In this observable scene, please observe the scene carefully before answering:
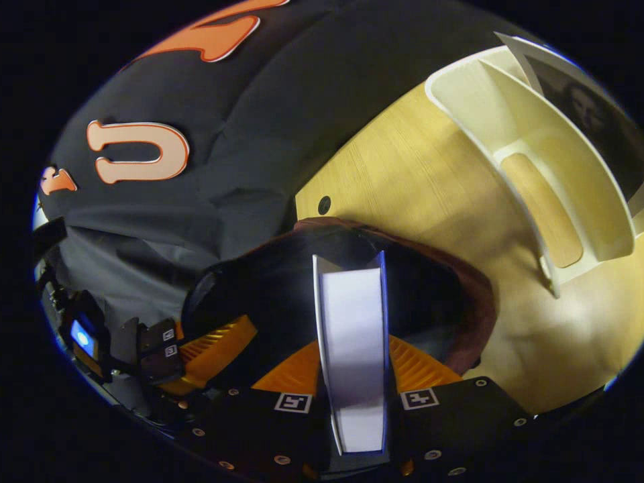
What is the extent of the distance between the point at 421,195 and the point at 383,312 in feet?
1.011

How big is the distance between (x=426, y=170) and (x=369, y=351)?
35.2 centimetres

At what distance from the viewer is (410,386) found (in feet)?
0.237

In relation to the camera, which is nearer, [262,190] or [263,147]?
[263,147]

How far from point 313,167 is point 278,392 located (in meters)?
0.611

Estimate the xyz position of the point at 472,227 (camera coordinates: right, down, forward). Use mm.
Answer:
(219, -30, 271)

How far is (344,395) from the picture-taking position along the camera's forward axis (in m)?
0.094

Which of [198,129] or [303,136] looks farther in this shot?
[303,136]

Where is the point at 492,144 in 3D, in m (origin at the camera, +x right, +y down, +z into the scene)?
(0.254, -0.181, 0.233)

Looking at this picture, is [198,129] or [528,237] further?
[198,129]

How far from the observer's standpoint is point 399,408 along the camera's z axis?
0.053m

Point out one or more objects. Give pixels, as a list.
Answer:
- bookshelf (520, 134)

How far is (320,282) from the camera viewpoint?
0.112m

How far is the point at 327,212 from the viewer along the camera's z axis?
0.553m

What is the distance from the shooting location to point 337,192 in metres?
0.524

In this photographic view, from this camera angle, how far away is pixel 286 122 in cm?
40.4

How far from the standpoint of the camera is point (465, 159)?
0.278 meters

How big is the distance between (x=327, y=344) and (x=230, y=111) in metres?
0.448
